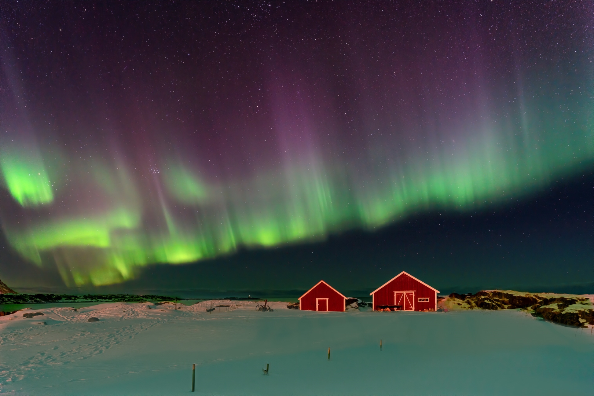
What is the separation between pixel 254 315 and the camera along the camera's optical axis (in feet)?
165

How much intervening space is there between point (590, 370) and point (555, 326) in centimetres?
1644

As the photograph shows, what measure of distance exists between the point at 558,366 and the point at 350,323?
787 inches

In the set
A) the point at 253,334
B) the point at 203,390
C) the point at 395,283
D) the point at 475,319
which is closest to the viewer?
the point at 203,390

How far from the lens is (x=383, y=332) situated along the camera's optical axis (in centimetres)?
3288

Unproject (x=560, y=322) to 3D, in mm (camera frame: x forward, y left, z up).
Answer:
(35500, -25306, -11922)

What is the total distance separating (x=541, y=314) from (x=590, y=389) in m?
27.1

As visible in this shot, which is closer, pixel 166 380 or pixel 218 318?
pixel 166 380

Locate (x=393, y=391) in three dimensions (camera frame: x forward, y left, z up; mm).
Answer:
(16906, -4436, -8831)

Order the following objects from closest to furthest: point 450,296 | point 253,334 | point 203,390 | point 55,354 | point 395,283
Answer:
point 203,390 → point 55,354 → point 253,334 → point 395,283 → point 450,296

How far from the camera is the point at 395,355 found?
24.0 metres

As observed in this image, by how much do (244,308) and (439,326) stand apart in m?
37.7

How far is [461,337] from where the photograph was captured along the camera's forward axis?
98.6 ft

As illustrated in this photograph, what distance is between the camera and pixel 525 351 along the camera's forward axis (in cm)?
2461

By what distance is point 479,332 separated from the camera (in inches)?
1272

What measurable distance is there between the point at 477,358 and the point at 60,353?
27.2m

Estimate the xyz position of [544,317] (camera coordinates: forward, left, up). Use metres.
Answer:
(39.03, -26.12, -12.64)

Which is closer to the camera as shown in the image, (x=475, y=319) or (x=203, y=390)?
(x=203, y=390)

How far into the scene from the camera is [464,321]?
3906 cm

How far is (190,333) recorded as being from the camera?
33844mm

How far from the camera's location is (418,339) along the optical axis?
96.6ft

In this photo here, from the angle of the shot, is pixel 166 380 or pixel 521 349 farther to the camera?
pixel 521 349

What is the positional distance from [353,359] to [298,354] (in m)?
3.92
